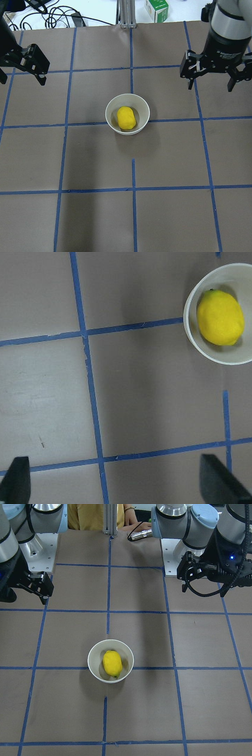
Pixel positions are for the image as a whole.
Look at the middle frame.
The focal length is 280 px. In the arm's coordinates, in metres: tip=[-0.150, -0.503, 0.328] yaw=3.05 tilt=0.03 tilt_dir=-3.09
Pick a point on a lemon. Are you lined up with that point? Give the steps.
Lemon: pixel (220, 318)
Where the gripper would land: (93, 373)
Error right in the picture ≈ 0.195 m
Error up in the picture ≈ 0.089 m
Picture right, in the arm's axes = (cos(yaw), sin(yaw)) = (cos(3.05), sin(3.05)) = (-0.996, 0.091)
Picture up, in the arm's axes = (-sin(yaw), cos(yaw)) = (-0.091, -0.996)
Move = error right * picture right + error up * picture up = 0.195 * (-0.996, 0.091) + 0.089 * (-0.091, -0.996) = (-0.202, -0.071) m
Target = tip + move = (-0.150, -0.503) + (-0.202, -0.071) = (-0.352, -0.574) m
Distance to move = sqrt((-0.202)^2 + (-0.071)^2) = 0.214 m
Lined up (within 0.02 m)? 0.214 >= 0.02, so no
